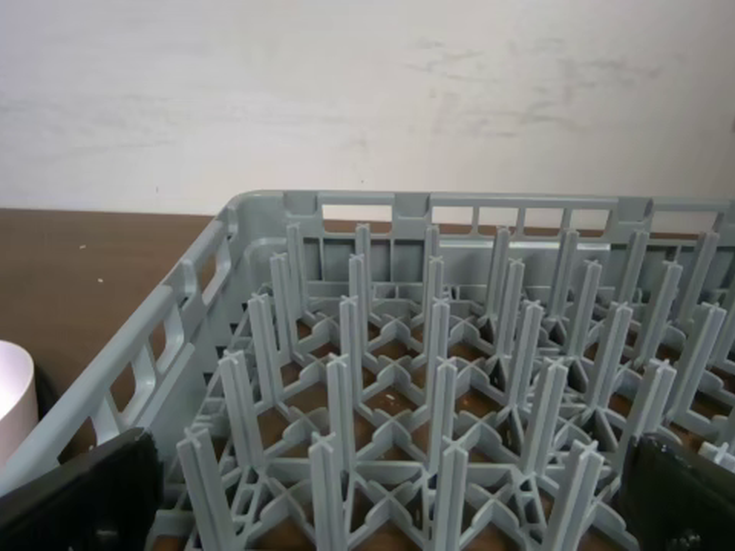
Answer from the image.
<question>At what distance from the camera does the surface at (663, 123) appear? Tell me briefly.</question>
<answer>The range from the camera to the surface at (663, 123) is 541 mm.</answer>
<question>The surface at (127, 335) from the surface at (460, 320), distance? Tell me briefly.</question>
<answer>distance from the surface at (127, 335) to the surface at (460, 320) is roughly 245 mm</answer>
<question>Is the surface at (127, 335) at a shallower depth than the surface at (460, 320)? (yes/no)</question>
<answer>yes</answer>
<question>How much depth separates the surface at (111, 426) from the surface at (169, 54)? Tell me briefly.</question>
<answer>The depth of the surface at (169, 54) exceeds that of the surface at (111, 426) by 331 mm.</answer>
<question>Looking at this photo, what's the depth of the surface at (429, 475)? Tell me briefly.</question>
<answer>From the lens, the surface at (429, 475) is about 276 mm away.</answer>
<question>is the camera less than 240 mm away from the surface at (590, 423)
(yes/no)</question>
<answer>no</answer>
